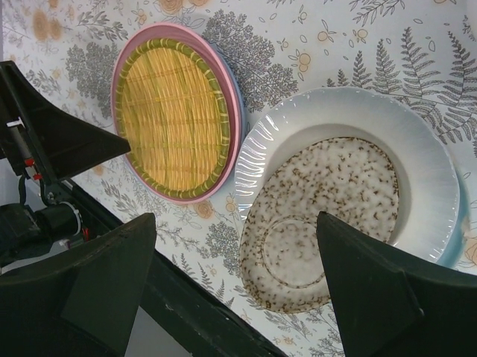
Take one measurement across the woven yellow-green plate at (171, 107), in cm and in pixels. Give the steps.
Actual size ≈ 17.5 cm
Opposite edges: (141, 44), (203, 193)
Apparent size = √((203 - 141)² + (193 - 44)²) = 161 px
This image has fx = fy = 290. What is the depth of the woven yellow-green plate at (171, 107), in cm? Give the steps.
Distance from the camera = focal length × actual size / apparent size = 290 × 17.5 / 161 = 31.5 cm
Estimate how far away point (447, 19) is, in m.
0.22
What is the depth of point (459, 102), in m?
0.22
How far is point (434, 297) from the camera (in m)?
0.06
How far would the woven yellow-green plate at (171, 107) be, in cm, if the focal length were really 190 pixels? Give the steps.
Distance from the camera = focal length × actual size / apparent size = 190 × 17.5 / 161 = 20.7 cm
